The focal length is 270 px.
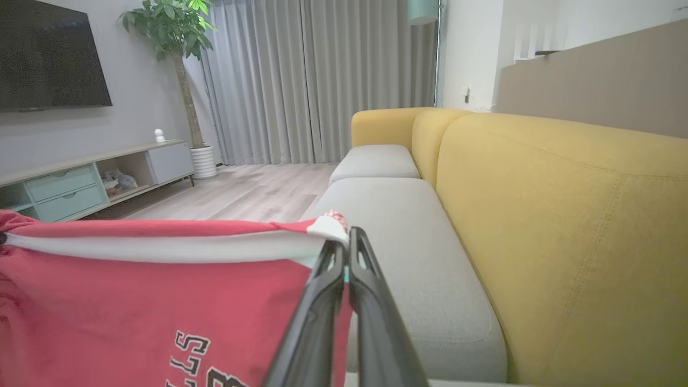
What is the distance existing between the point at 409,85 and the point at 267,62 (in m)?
1.770

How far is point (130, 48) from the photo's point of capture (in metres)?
2.404

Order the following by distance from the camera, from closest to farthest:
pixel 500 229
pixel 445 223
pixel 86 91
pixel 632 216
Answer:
pixel 632 216 < pixel 500 229 < pixel 445 223 < pixel 86 91

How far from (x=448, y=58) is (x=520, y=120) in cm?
211.5

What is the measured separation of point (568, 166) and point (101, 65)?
310.5 cm

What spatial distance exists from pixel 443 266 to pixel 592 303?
0.313 meters

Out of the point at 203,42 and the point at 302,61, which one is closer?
the point at 203,42

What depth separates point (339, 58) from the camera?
10.348ft

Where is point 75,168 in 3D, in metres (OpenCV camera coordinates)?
(-1.818, -0.315, 1.719)

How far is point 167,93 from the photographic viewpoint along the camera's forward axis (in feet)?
9.376

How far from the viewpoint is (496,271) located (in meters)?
0.595

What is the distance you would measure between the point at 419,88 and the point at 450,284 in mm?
3139

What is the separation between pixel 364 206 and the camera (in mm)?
1033

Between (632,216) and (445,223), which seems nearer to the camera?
(632,216)

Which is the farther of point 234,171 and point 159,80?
point 234,171

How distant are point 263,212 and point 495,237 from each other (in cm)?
173.0

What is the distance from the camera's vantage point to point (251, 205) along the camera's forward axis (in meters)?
2.202

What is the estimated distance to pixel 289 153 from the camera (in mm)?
3659

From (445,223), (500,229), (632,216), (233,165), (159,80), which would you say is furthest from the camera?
(233,165)

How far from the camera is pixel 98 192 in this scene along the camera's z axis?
186.9cm

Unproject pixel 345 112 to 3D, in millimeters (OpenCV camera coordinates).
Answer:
(18, -1313, 3371)

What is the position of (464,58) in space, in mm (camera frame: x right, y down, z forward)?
(893, -1166, 1941)

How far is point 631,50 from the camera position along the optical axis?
23.32 inches
